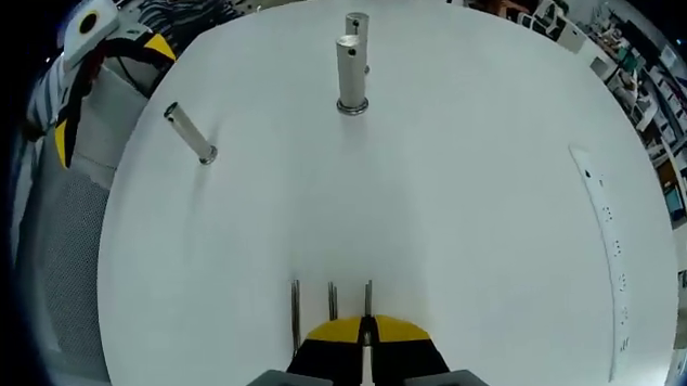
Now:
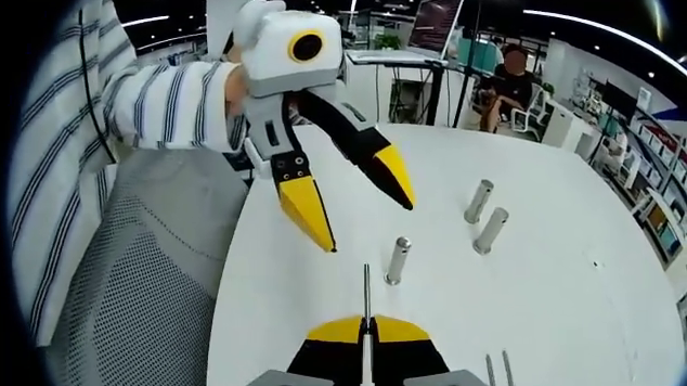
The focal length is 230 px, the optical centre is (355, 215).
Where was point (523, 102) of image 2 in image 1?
[531, 8]
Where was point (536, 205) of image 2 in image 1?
[496, 69]
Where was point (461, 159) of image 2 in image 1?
[386, 17]
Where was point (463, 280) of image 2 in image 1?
[297, 147]
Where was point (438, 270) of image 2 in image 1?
[266, 136]
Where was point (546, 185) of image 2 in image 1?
[523, 58]
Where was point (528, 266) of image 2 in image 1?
[444, 136]
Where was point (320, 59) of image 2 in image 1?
out of view
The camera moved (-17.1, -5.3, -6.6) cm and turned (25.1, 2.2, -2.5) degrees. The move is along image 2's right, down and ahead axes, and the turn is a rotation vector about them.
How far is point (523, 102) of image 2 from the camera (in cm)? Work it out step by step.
In image 1: (531, 8)
Lens distortion: too large to triangulate
Depth ≈ 152.6 cm
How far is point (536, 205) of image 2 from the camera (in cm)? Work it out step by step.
In image 1: (496, 69)
Lens distortion: too large to triangulate
Depth ≈ 33.9 cm
